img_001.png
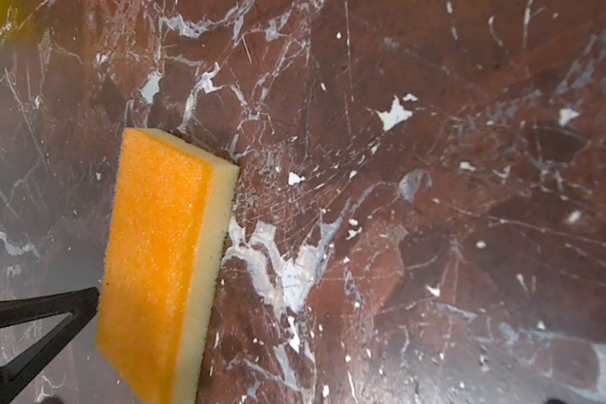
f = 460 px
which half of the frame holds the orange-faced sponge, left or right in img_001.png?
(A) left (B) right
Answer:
(A)
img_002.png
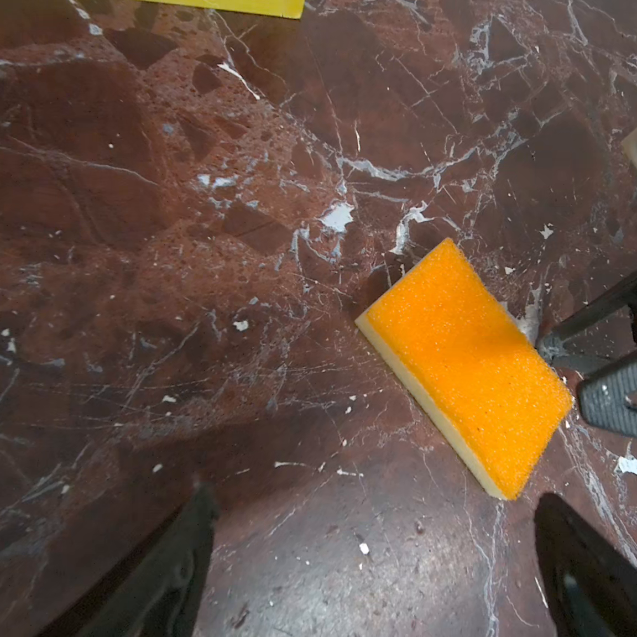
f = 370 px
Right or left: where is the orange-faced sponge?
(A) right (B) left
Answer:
(A)
